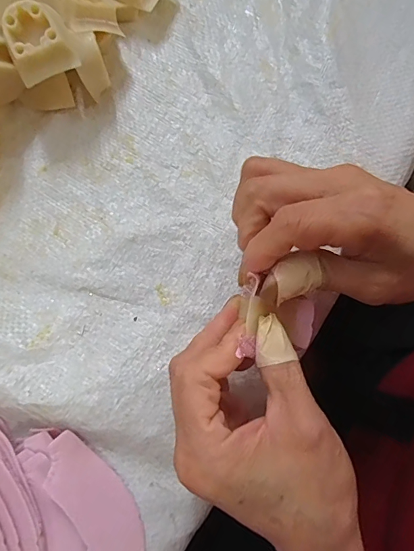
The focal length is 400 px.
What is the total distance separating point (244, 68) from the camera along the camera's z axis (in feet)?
0.977

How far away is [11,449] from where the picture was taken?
229 millimetres

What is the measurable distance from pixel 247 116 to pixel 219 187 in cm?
5.9

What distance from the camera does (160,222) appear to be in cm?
27.4

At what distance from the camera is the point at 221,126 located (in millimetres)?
290

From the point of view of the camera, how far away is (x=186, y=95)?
0.295m

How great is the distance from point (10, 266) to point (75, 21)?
0.548ft

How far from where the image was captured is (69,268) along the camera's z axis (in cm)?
26.6

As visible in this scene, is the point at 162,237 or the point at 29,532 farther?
the point at 162,237

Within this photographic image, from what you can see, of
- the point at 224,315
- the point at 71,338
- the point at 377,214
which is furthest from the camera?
the point at 71,338

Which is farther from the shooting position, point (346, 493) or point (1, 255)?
point (1, 255)

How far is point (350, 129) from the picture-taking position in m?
0.283

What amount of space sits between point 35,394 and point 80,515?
2.76 inches

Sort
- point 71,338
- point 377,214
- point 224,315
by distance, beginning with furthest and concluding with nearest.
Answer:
point 71,338, point 224,315, point 377,214

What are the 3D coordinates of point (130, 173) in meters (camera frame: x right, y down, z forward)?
(-0.055, -0.072, 0.281)

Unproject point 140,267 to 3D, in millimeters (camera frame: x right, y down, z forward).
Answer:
(-45, -6, 268)

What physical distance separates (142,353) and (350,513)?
0.451 ft

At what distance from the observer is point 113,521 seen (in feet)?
0.742

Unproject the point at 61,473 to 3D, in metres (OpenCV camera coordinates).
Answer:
(-0.080, 0.109, 0.222)

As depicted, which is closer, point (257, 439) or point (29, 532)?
point (257, 439)

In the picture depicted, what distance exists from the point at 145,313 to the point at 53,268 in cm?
6.9

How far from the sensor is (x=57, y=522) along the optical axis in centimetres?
22.0

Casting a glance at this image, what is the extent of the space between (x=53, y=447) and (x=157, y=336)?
8.5 cm
